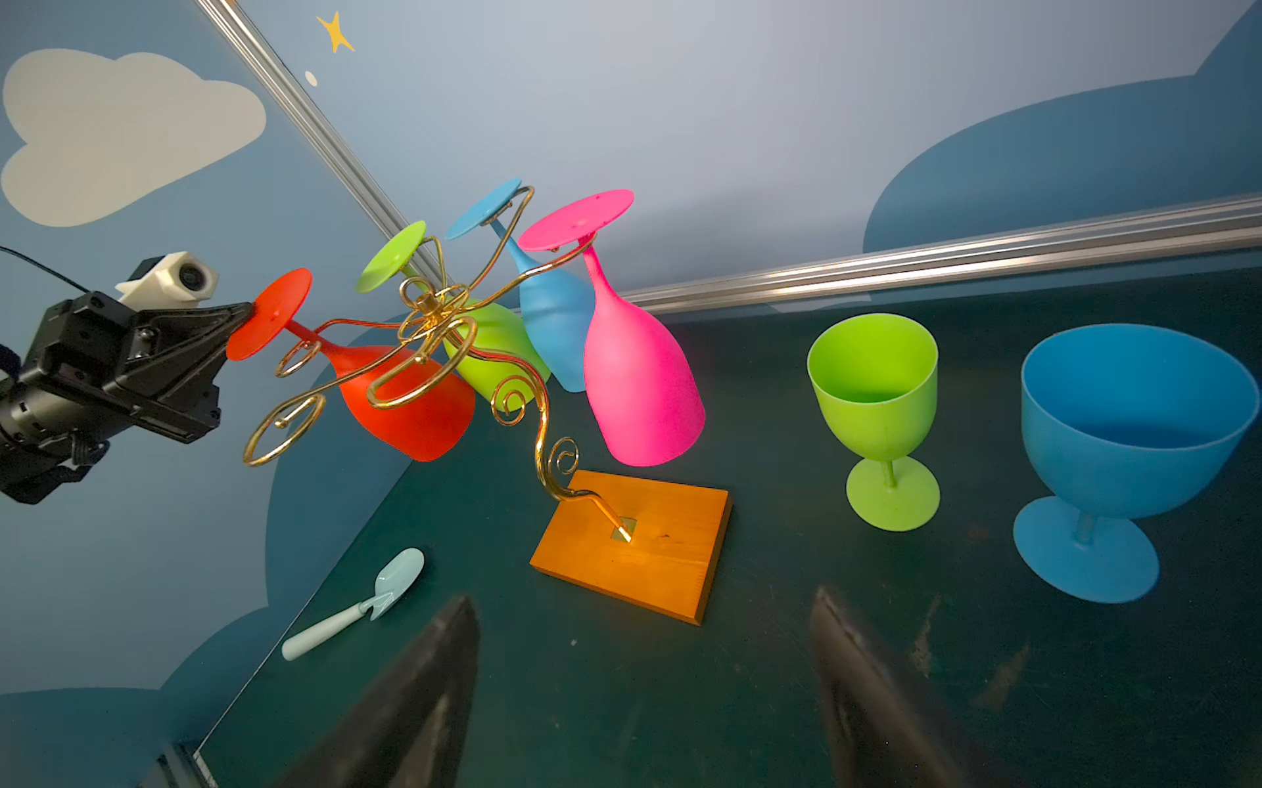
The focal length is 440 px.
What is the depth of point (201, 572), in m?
0.64
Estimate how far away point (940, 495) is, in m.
0.39
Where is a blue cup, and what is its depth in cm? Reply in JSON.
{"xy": [1137, 400], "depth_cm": 26.3}
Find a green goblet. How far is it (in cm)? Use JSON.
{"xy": [874, 356], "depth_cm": 35.4}
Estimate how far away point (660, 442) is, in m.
0.32
